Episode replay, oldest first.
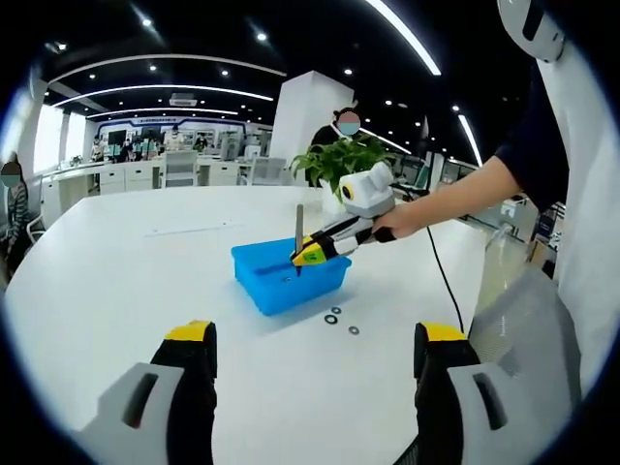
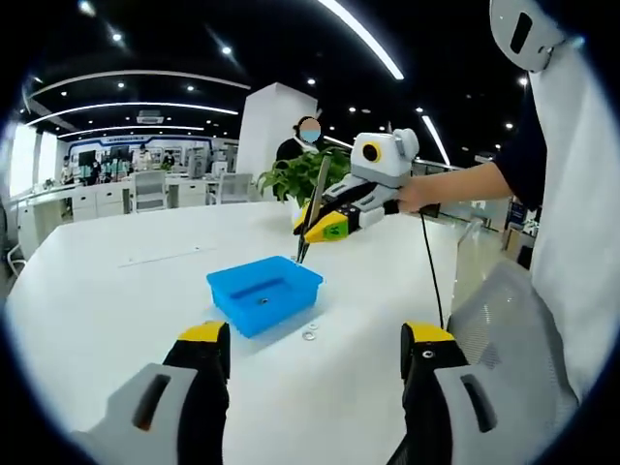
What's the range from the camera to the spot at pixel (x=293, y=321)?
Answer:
30.6 cm
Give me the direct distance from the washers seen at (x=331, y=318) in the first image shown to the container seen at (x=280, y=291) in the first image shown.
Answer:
8.7 cm
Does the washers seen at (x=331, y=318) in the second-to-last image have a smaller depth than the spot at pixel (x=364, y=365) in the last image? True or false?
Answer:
False
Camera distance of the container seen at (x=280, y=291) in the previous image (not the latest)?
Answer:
25.1 cm
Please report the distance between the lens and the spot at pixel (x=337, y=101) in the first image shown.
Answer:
325.1 cm
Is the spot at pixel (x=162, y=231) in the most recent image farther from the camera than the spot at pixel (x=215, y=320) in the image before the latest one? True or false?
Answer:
True
